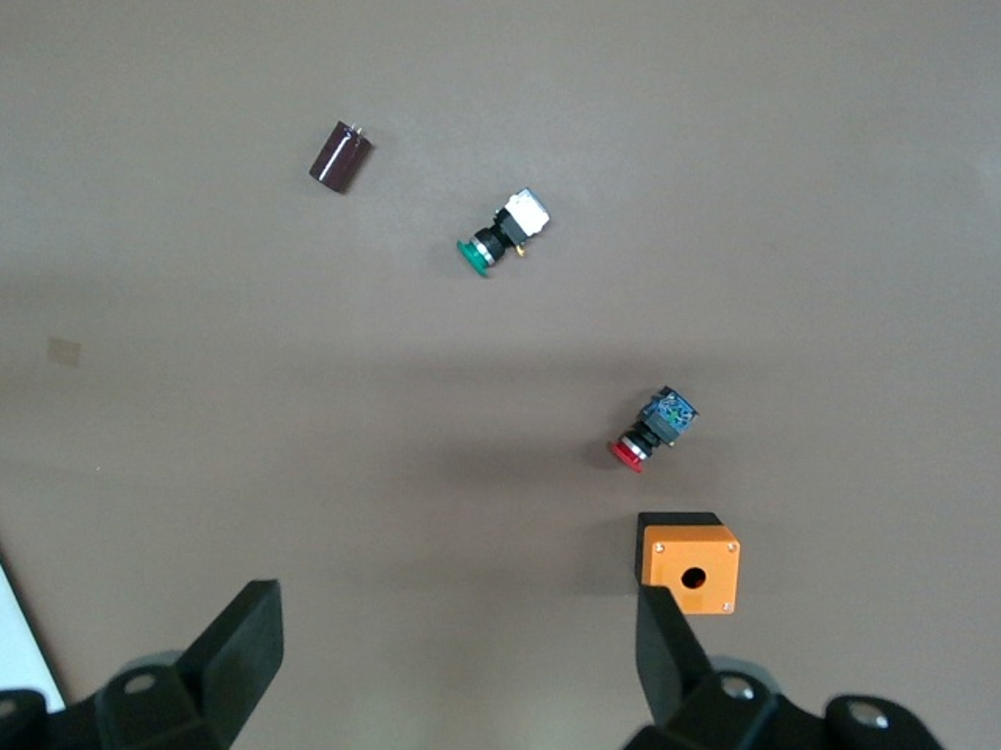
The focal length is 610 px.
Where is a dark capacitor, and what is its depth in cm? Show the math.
Pixel: (346, 149)
Edges: (324, 185), (357, 130)
Size in the image = sqrt((357 - 324)^2 + (185 - 130)^2) = 64 px
True size ≈ 5.3 cm
Distance from the camera = focal length * true size / size in the image = 610 * 5.3 / 64 = 50.5 cm
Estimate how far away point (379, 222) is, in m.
0.53
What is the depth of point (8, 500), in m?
0.59
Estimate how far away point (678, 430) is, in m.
0.54
